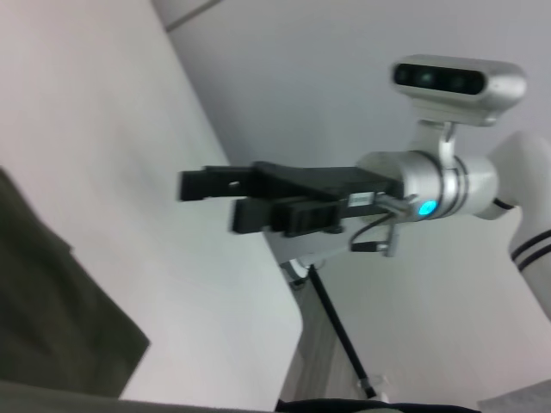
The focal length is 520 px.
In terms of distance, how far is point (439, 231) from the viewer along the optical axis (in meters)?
1.791

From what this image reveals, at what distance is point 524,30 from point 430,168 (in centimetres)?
28.1

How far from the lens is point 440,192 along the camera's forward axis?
1.408 ft

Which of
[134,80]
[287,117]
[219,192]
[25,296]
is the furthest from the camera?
[287,117]

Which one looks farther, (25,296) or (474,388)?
(474,388)

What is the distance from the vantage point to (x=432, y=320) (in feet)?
6.279

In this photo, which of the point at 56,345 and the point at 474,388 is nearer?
the point at 56,345

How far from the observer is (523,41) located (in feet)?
1.956

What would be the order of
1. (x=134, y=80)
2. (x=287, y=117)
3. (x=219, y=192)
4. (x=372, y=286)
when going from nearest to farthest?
(x=219, y=192)
(x=134, y=80)
(x=287, y=117)
(x=372, y=286)

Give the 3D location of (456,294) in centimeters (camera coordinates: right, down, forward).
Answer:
(65.6, 29.9, 185.6)

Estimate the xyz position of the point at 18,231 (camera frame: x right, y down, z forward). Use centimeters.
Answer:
(-15.8, 1.3, 33.2)

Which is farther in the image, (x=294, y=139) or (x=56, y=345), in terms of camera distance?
(x=294, y=139)

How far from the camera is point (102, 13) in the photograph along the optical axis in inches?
20.98

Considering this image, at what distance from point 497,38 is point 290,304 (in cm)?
40.2

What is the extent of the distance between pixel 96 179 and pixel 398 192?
0.243 meters

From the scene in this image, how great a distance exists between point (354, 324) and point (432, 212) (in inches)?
64.42

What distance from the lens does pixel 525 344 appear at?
1861mm

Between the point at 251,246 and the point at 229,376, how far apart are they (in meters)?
0.184

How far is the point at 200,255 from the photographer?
0.531m

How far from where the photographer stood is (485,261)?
1.788 meters

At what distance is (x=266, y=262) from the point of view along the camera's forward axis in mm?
666

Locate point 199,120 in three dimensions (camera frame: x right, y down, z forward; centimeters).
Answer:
(-8.6, -11.0, 64.2)

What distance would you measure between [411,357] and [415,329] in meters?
0.128
